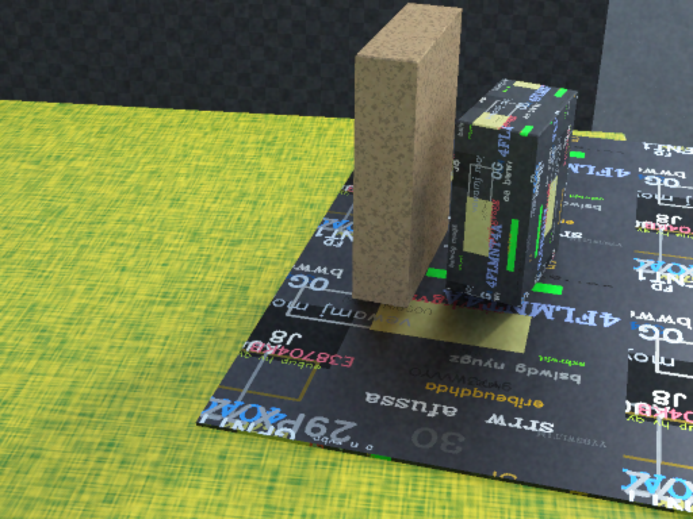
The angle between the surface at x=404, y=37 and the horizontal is 0°.
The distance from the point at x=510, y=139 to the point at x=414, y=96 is 59 mm.
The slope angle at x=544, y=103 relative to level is 0°.
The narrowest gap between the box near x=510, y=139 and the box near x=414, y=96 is 16 mm.
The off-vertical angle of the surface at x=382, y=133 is 0°.
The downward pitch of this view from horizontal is 30°.
